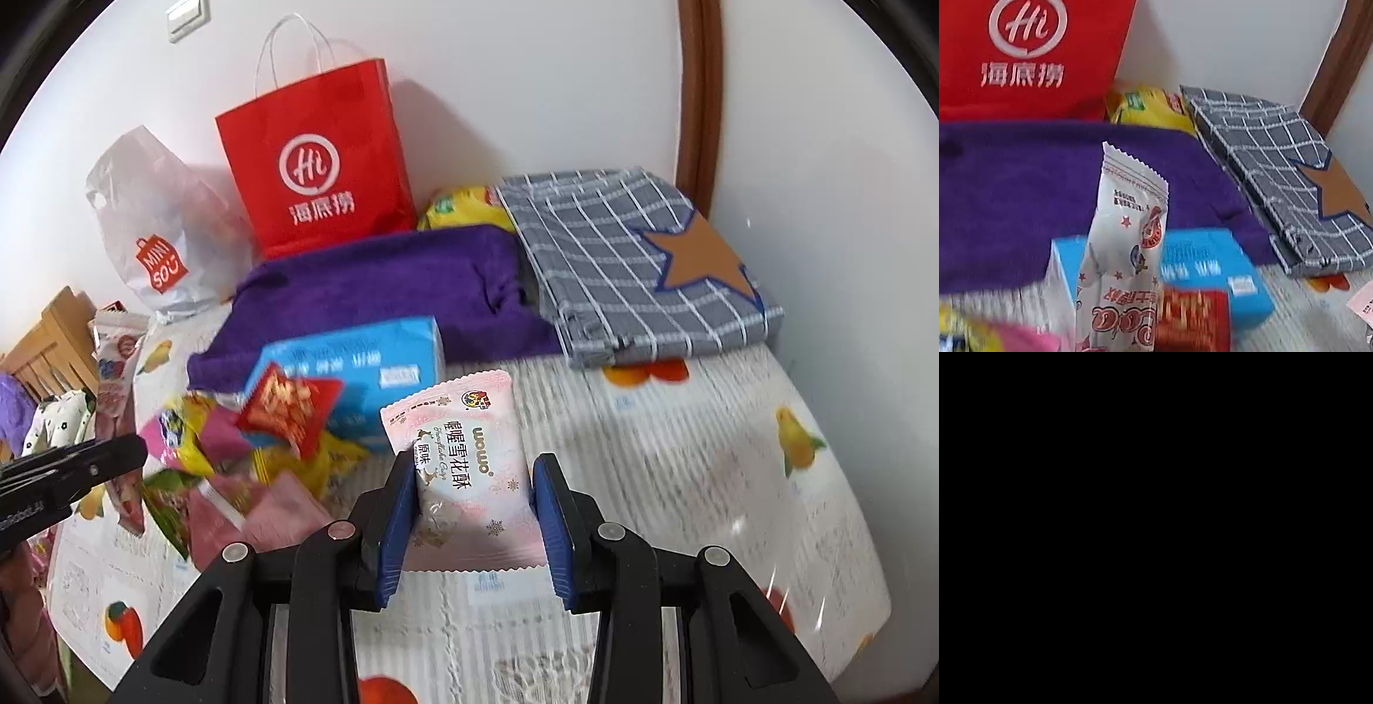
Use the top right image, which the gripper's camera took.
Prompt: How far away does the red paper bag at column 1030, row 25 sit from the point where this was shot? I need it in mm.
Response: 365 mm

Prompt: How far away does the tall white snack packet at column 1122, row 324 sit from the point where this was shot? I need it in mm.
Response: 91 mm

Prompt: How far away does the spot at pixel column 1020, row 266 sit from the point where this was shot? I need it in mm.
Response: 253 mm

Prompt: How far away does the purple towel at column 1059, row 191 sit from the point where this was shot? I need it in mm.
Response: 371 mm

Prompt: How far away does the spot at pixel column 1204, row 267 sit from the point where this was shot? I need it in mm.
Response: 260 mm

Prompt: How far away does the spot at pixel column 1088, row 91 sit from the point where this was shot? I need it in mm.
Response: 441 mm

